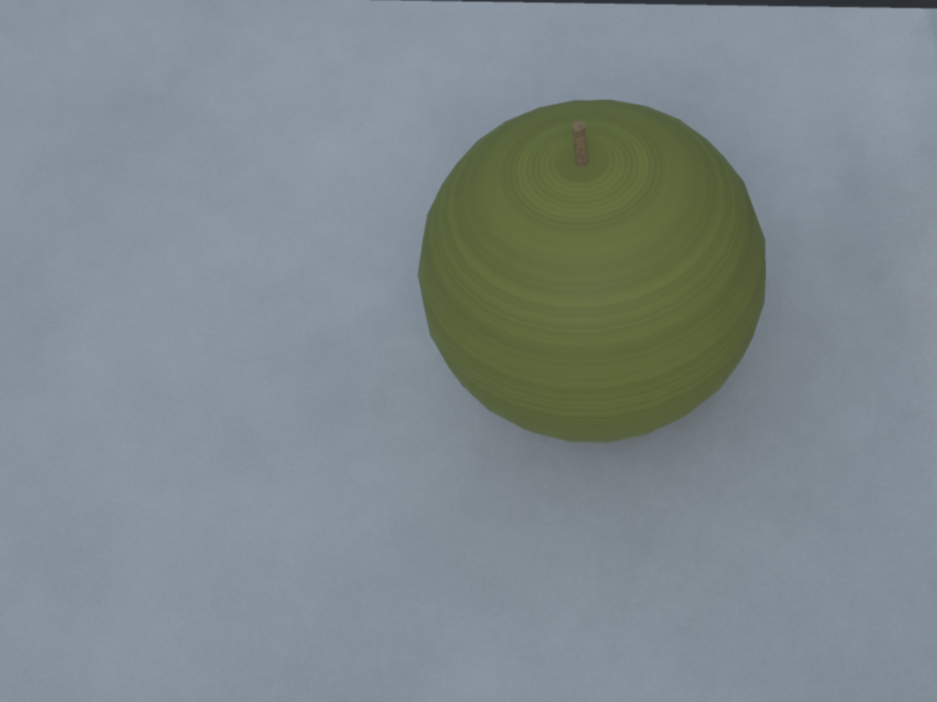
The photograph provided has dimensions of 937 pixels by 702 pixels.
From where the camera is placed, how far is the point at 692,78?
1.408ft

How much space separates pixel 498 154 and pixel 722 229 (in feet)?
0.15

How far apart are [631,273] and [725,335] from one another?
0.03m

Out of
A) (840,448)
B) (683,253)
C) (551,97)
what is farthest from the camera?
(551,97)

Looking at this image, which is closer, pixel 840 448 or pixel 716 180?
pixel 716 180

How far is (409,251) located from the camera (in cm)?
40.5

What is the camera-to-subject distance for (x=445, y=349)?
0.34 meters

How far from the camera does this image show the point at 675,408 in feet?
1.10

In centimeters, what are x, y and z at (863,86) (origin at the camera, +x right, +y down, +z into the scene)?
(9.9, -6.6, 42.1)

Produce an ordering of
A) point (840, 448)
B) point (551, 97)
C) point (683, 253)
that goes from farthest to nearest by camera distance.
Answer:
point (551, 97)
point (840, 448)
point (683, 253)

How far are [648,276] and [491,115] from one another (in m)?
0.12

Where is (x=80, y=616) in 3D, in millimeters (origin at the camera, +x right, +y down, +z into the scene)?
(-82, 56, 355)

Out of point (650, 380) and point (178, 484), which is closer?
point (650, 380)

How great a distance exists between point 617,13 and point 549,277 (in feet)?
0.50

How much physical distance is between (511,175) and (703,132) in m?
0.10

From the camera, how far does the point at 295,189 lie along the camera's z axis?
0.42 metres

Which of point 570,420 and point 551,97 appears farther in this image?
point 551,97

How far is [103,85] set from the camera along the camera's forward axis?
0.45 m

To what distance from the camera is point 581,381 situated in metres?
0.33

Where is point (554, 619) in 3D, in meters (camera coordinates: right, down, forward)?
(0.018, 0.055, 0.342)

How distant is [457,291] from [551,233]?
2.4 centimetres

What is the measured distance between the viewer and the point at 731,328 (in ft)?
1.08

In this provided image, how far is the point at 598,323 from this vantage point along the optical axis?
318 millimetres
